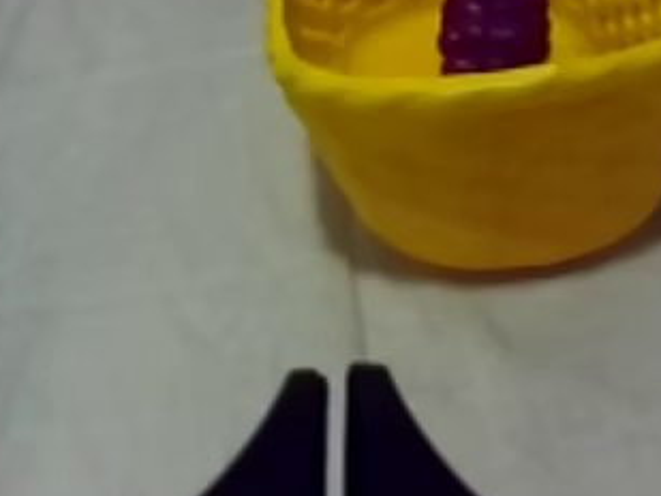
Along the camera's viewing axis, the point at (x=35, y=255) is 39 cm out.
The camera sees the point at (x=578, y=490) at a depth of 26 cm.
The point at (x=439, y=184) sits 29 cm from the camera.
